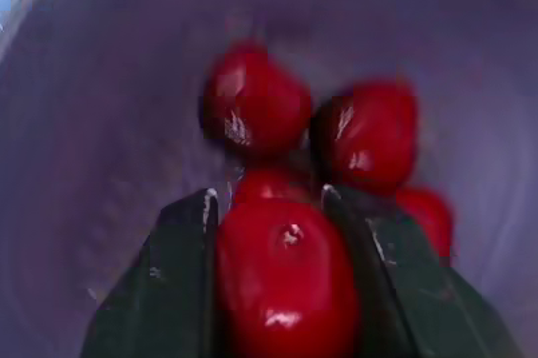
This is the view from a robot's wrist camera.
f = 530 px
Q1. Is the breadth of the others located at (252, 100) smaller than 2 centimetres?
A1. no

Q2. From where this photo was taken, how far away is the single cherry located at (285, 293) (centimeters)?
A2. 7.1

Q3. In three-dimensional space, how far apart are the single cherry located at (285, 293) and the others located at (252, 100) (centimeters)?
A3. 7.6

